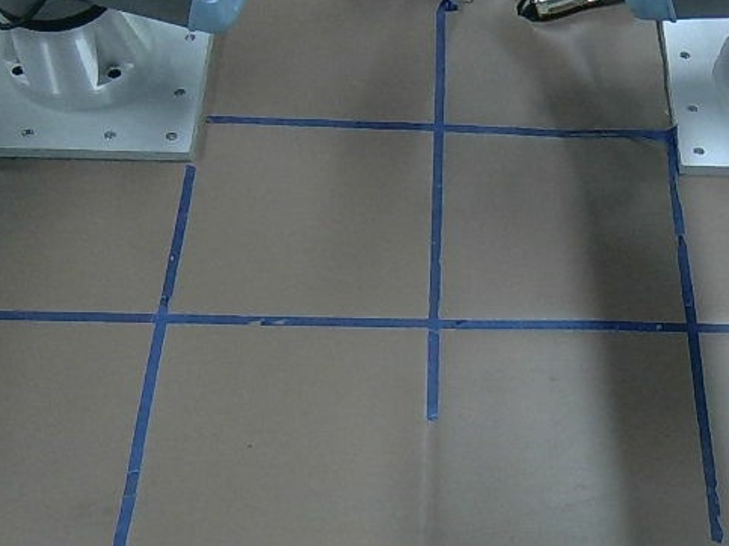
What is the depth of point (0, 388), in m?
0.914
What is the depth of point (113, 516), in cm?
86.2
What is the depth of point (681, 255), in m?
1.024
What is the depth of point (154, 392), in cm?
91.9
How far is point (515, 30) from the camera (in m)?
1.160
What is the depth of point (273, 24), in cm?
115.7
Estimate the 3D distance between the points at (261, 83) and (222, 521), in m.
0.500
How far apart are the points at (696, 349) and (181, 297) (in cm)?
47.9
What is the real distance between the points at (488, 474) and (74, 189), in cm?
51.1
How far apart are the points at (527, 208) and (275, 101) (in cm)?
29.5
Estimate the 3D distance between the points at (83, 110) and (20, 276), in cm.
19.6
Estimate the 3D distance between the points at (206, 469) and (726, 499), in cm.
44.3
